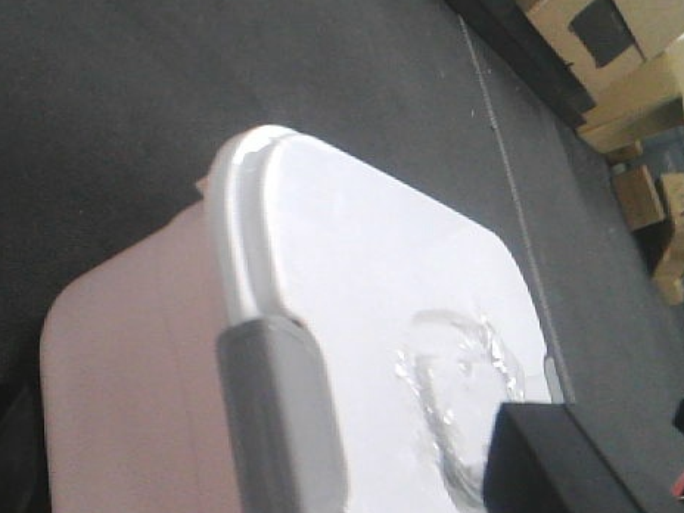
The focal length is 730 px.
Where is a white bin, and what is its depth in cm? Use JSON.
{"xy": [394, 292], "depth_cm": 30.8}
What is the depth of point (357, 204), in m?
0.30
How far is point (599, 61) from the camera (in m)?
1.47
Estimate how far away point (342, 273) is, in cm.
27.7
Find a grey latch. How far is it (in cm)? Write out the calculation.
Position in the image: (276, 391)
Edge pixels: (231, 436), (335, 419)
Size in pixels = sqrt((335 - 231)^2 + (436 - 419)^2) = 105 px
True size ≈ 3.4 cm
Depth = focal length * true size / size in pixels = 730 * 3.4 / 105 = 23.6 cm
